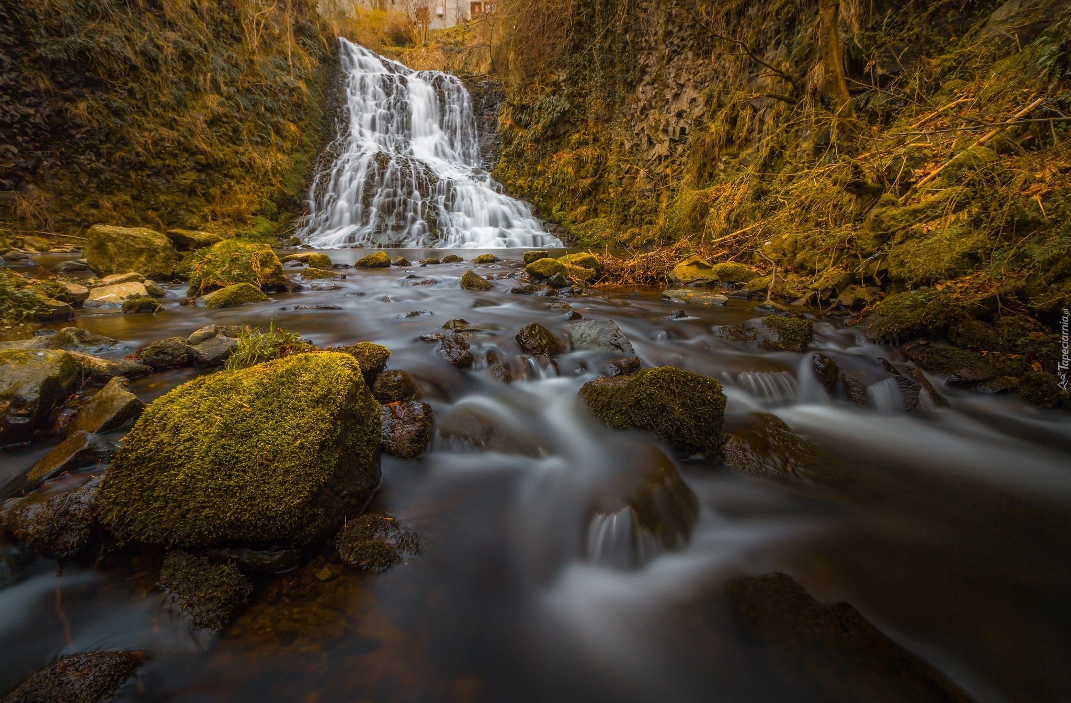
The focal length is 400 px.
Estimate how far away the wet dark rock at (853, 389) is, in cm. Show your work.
Edges: (842, 373), (868, 405)
Actual size ≈ 34.3 cm
Size in the image = √((868 - 842)² + (405 - 373)²) = 41 px
Distance from the camera = focal length · actual size / size in the image = 400 · 34.3 / 41 = 334.6 cm
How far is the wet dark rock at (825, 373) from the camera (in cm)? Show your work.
Edges: (812, 354), (836, 384)
Actual size ≈ 32.9 cm
Size in the image = √((836 - 812)² + (384 - 354)²) = 38 px
Distance from the camera = focal length · actual size / size in the image = 400 · 32.9 / 38 = 346.3 cm
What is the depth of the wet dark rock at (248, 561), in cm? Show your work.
Edges: (207, 556), (302, 558)
Actual size ≈ 37.9 cm
Size in the image = √((302 - 207)² + (558 - 556)²) = 95 px
Distance from the camera = focal length · actual size / size in the image = 400 · 37.9 / 95 = 159.6 cm
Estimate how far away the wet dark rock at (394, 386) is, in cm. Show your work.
Edges: (372, 390), (416, 390)
Actual size ≈ 31.8 cm
Size in the image = 416 - 372 = 44 px
Distance from the camera = focal length · actual size / size in the image = 400 · 31.8 / 44 = 289.1 cm
